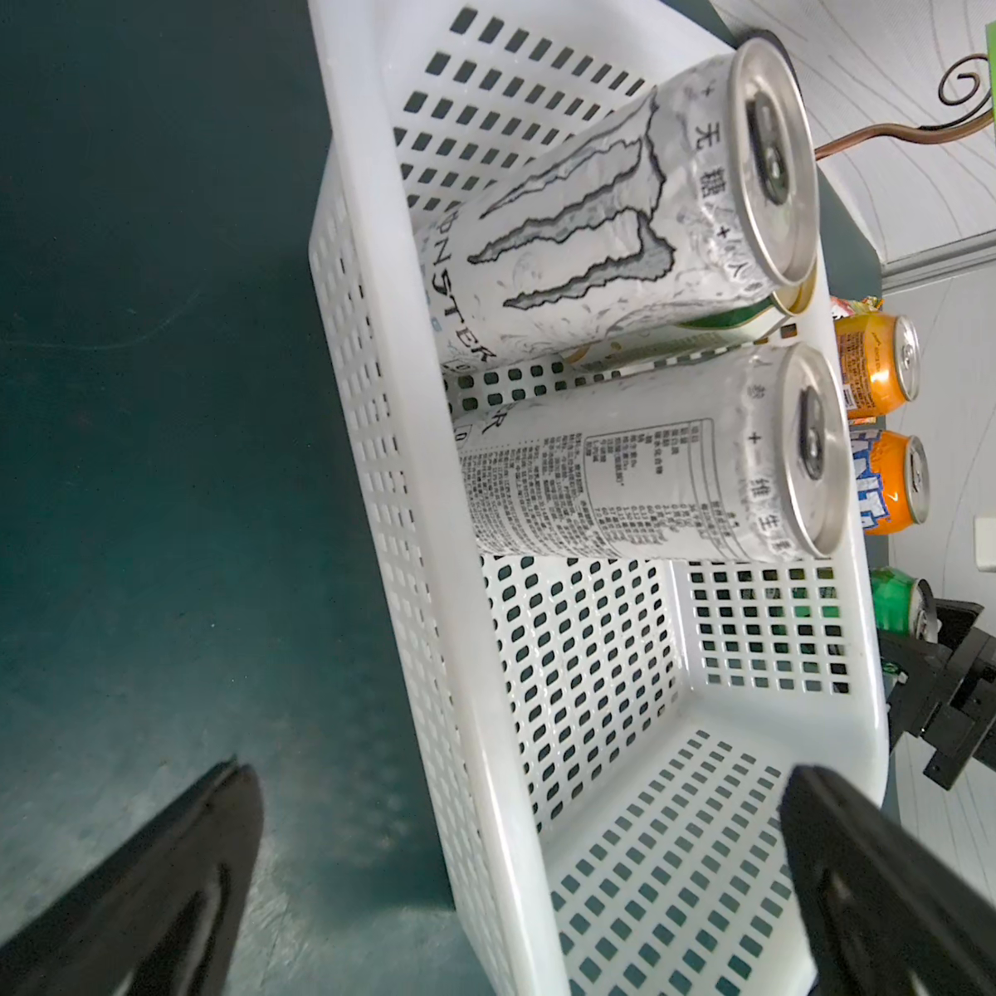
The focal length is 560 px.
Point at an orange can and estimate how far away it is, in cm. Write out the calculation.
Pixel: (888, 454)
Edge pixels: (886, 431), (896, 531)
Size in the image = √((896 - 886)² + (531 - 431)²) = 100 px
True size ≈ 5.9 cm
Distance = focal length · true size / size in the image = 560 · 5.9 / 100 = 33.0 cm
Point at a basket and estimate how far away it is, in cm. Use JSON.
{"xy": [622, 693], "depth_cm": 31.0}
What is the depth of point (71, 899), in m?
0.07
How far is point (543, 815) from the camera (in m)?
0.26
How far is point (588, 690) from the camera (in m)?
0.29
